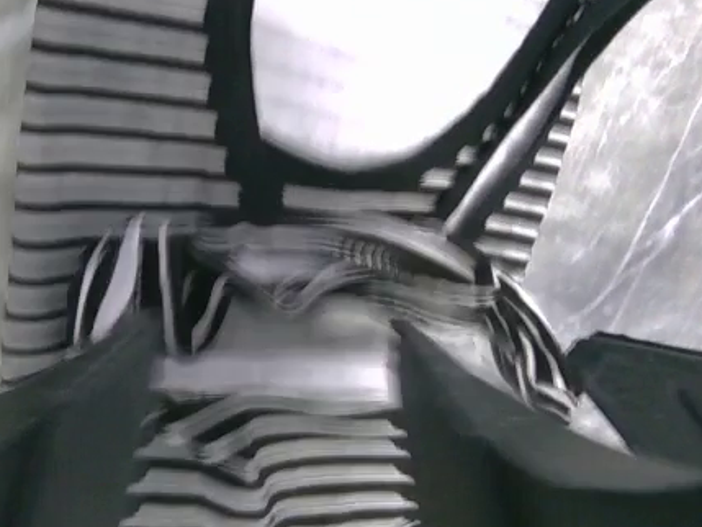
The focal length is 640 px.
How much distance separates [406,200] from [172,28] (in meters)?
0.102

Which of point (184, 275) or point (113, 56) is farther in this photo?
point (184, 275)

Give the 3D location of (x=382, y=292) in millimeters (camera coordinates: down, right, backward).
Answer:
(9, 10, -211)

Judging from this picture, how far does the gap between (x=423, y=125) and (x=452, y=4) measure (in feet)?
0.133

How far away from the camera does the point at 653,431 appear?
21.3 cm

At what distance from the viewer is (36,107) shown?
0.148 meters

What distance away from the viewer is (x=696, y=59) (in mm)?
312

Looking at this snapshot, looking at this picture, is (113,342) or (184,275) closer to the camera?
(113,342)

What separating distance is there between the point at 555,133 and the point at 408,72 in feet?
0.268

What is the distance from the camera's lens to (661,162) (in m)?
0.324

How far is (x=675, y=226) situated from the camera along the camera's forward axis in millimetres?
352

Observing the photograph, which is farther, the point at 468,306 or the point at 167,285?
the point at 468,306

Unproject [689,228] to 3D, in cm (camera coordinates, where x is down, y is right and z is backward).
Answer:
(-1.9, 18.4, -36.2)

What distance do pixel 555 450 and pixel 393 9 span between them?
0.160 metres

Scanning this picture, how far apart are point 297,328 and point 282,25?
0.293 ft

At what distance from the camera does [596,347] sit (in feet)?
0.742

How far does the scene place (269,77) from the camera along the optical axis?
0.599 ft

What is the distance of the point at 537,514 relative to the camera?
5.8 centimetres

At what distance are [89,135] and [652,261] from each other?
297 millimetres

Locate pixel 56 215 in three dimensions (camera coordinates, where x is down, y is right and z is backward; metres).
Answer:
(-0.012, -0.076, -0.159)

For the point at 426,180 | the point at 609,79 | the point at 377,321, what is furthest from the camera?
the point at 609,79

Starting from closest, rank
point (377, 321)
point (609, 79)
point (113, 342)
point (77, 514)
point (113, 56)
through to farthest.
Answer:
point (77, 514) < point (113, 342) < point (113, 56) < point (377, 321) < point (609, 79)

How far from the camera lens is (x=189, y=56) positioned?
16.6 centimetres
